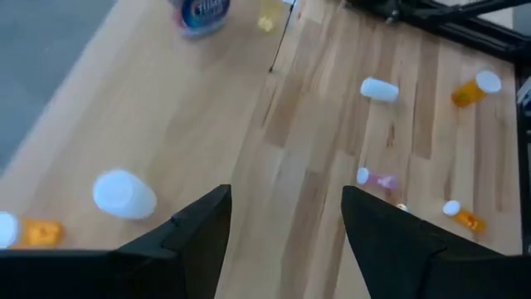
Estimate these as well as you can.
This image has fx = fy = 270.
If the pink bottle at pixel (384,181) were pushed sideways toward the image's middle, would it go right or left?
Left.
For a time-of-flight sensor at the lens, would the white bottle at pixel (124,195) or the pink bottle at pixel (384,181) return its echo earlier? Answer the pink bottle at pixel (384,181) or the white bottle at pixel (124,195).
The white bottle.
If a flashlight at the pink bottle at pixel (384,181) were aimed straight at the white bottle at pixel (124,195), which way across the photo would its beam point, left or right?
Left.
